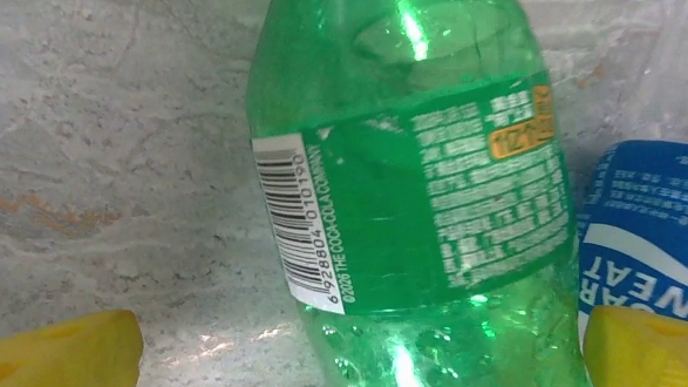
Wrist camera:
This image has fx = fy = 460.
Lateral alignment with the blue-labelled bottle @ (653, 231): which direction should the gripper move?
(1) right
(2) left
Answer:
(1) right
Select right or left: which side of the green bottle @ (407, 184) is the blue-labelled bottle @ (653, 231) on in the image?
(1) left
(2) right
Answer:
(2) right
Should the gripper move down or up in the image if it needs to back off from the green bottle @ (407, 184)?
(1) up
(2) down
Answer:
(2) down
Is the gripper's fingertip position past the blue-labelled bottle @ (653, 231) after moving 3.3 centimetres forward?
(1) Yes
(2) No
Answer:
(1) Yes
